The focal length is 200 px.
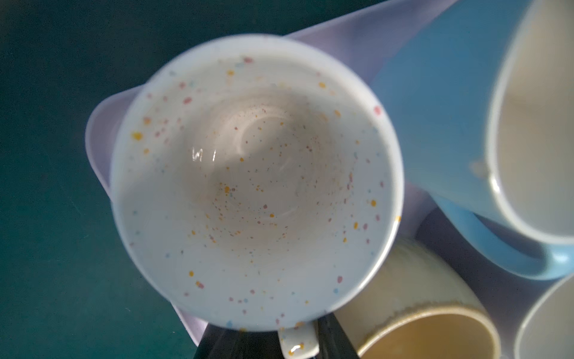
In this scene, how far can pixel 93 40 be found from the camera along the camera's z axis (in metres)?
0.120

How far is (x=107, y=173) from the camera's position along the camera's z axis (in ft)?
0.455

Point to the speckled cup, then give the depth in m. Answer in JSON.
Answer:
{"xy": [254, 186], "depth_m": 0.144}

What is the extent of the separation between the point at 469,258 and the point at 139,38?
242 mm

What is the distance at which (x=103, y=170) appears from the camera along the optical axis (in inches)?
5.36

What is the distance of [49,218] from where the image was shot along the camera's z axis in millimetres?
150

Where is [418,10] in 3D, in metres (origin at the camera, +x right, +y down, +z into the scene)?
(0.086, -0.111, 0.128)

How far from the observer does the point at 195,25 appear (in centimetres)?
12.2

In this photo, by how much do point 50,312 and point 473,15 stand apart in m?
0.317

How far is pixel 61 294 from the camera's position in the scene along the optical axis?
6.68 inches

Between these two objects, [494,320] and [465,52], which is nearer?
[465,52]

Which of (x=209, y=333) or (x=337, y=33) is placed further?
(x=337, y=33)

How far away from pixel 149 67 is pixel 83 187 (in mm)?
94

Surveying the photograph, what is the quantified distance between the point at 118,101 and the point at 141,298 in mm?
150

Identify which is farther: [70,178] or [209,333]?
[70,178]

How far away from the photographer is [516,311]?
103 millimetres

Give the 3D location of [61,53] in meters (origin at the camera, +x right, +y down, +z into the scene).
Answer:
(-0.133, -0.082, 0.121)

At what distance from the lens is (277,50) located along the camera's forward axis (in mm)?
51
